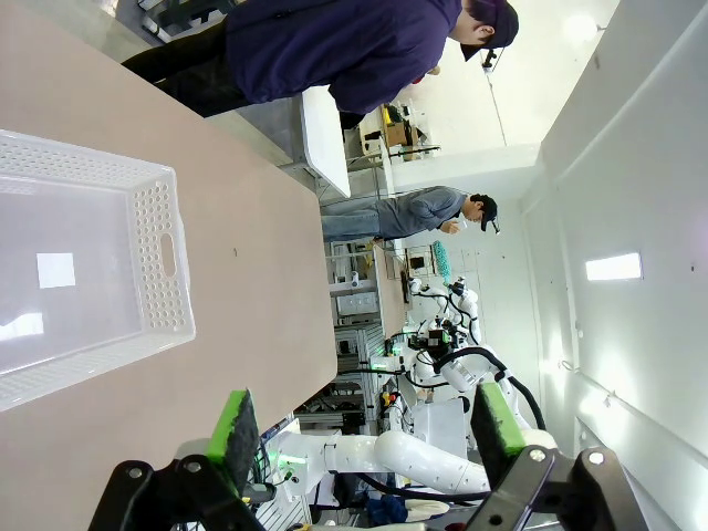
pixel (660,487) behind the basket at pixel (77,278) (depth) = 1.4 m
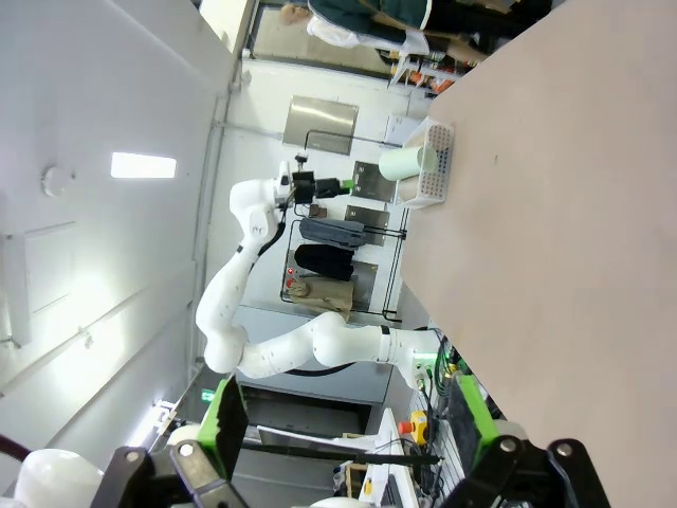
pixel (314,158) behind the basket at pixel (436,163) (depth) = 3.1 m
